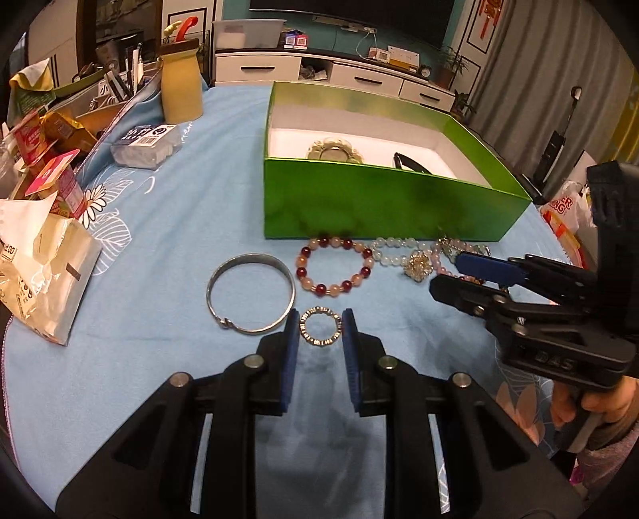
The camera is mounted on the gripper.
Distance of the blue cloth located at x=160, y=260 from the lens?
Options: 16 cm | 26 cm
16 cm
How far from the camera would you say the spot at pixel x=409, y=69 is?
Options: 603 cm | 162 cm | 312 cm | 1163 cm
162 cm
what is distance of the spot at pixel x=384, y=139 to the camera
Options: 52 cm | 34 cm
34 cm
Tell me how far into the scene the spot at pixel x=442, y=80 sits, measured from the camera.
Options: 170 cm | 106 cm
170 cm
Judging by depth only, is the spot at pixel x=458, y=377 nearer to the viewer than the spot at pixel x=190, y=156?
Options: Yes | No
Yes
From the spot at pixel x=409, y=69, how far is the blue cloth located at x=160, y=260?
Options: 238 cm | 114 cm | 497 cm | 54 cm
238 cm
